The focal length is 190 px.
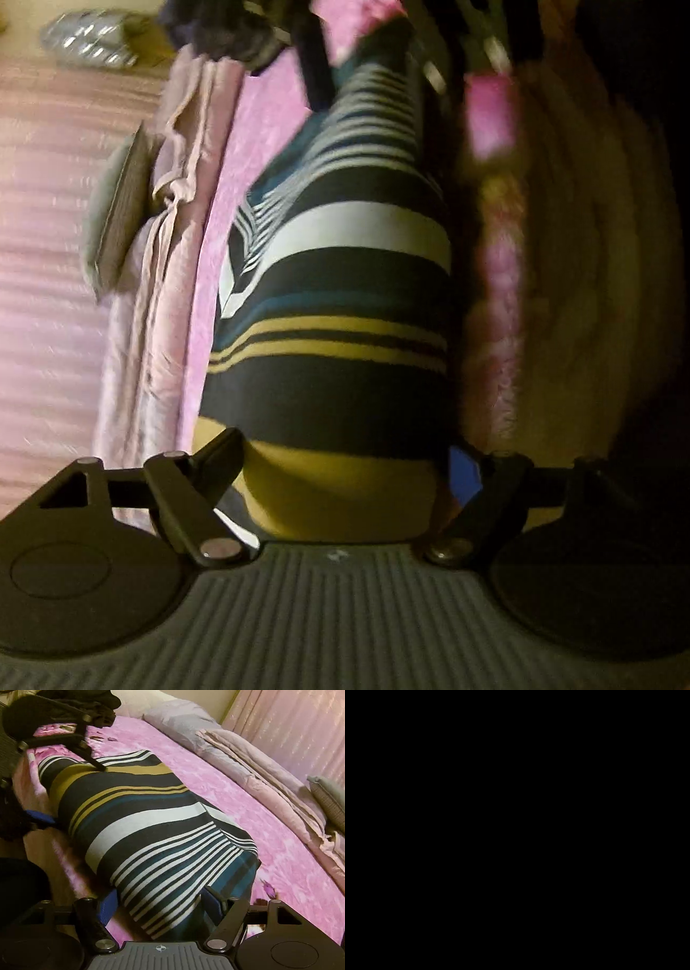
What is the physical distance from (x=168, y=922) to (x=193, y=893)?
0.029 m

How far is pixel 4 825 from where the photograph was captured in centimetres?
14.7

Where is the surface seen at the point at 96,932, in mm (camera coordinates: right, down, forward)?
(-28, 38, 60)

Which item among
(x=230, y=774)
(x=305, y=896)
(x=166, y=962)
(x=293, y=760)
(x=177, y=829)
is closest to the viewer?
(x=166, y=962)

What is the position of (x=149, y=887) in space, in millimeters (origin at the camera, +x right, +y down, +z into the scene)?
(-16, 41, 131)

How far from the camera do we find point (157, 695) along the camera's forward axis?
1.075 m

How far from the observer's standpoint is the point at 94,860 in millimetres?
144

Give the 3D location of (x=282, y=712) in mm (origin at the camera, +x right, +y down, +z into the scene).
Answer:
(1131, -1211, 1405)

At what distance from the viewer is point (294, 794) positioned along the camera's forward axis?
0.612 m

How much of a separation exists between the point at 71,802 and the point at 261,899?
0.904 feet

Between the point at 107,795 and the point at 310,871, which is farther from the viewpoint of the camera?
the point at 310,871

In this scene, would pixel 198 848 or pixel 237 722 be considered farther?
pixel 237 722

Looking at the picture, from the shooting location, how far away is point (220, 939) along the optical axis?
5.9 cm

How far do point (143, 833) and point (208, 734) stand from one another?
0.821 metres

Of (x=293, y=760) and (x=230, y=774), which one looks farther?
(x=293, y=760)

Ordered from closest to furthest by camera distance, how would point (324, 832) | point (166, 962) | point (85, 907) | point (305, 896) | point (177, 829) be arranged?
1. point (166, 962)
2. point (85, 907)
3. point (177, 829)
4. point (305, 896)
5. point (324, 832)

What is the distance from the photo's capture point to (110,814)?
15.4cm

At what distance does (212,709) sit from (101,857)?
79.59 inches

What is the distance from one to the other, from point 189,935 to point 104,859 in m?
0.087

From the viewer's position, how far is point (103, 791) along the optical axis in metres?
0.169

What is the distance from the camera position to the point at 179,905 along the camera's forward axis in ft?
0.422

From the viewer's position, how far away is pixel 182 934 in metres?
0.122

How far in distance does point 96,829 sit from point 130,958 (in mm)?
118
